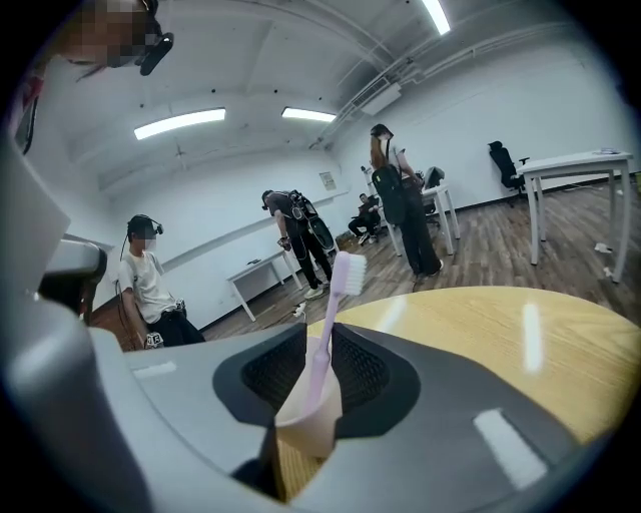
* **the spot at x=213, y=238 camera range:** 251.0 cm.
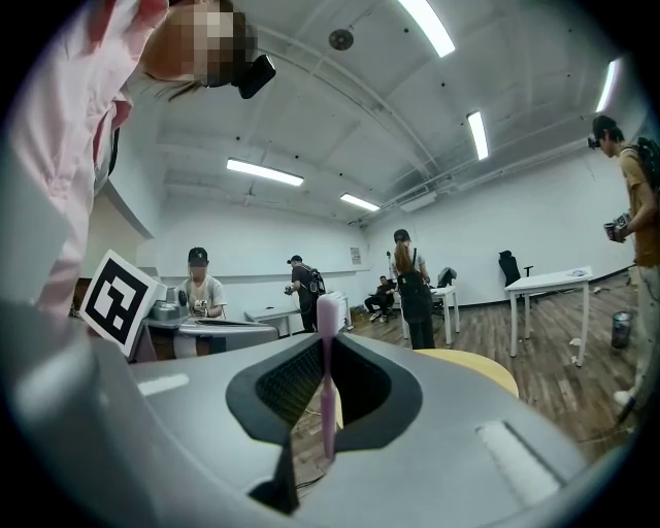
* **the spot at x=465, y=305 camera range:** 291.7 cm.
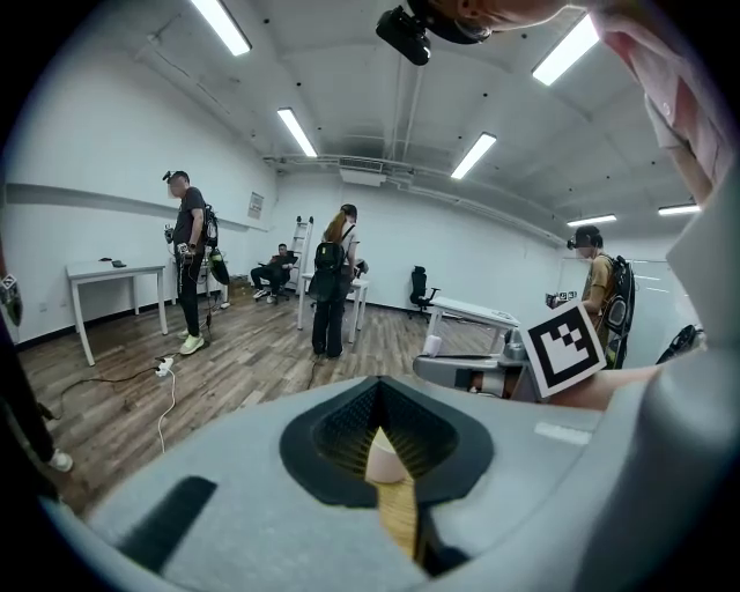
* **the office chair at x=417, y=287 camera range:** 373.5 cm.
